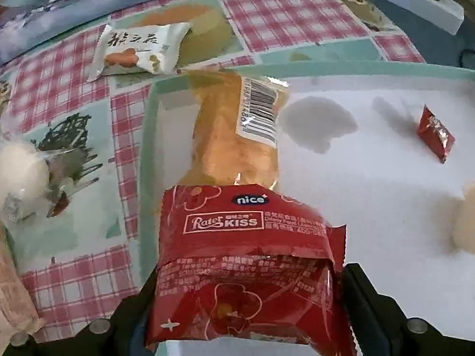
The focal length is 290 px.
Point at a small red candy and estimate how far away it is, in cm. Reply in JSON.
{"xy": [435, 134], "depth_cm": 18.8}
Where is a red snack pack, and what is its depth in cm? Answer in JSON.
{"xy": [249, 271], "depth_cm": 8.7}
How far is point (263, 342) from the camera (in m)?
0.149
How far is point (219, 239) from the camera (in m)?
0.091
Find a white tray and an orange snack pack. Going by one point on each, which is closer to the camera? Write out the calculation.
White tray: at (401, 73), depth: about 20.5 cm
Orange snack pack: at (235, 131), depth: about 14.4 cm
Depths: 14.4 < 20.5
Closer: orange snack pack
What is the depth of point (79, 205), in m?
0.179
